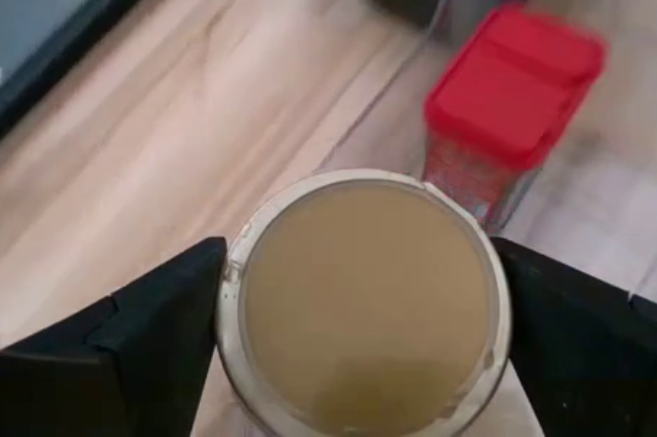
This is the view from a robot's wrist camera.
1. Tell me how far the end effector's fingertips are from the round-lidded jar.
The Euclidean distance from the gripper fingertips to the round-lidded jar is 0.018 metres.
